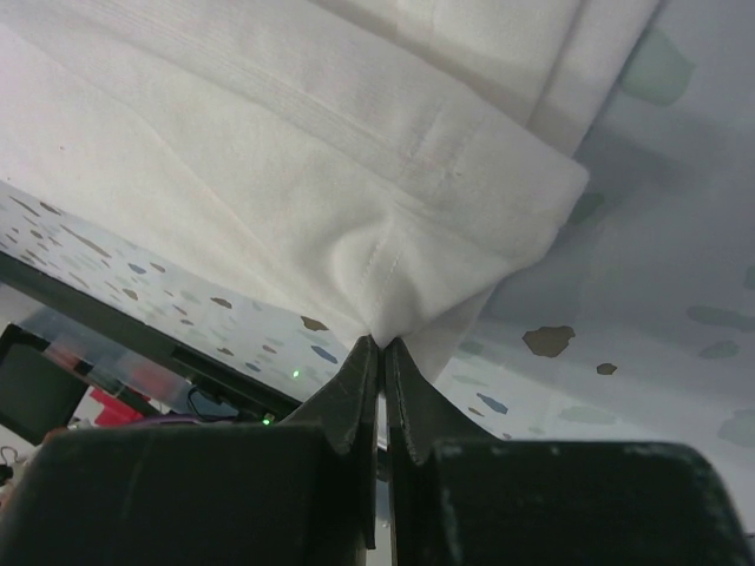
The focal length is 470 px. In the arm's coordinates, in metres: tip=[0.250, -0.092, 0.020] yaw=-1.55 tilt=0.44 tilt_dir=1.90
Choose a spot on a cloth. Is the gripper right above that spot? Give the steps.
Cloth: at (255, 140)
Where the gripper would land: (399, 312)
Offset right in the picture ≈ -0.039 m
Offset up in the picture ≈ 0.059 m
Picture right, in the arm's axes = (cos(yaw), sin(yaw)) = (cos(-1.55), sin(-1.55)) = (0.021, -1.000)
Picture up, in the arm's axes = (-sin(yaw), cos(yaw)) = (1.000, 0.021)
Move = offset right × picture right + offset up × picture up = -0.039 × (0.021, -1.000) + 0.059 × (1.000, 0.021) = (0.058, 0.040) m
Goal = tip + move = (0.250, -0.092) + (0.058, 0.040) = (0.308, -0.052) m
Length of the move = √(0.058² + 0.040²) = 0.070 m
Lined up (within 0.02 m)? 0.070 ≥ 0.02, so no
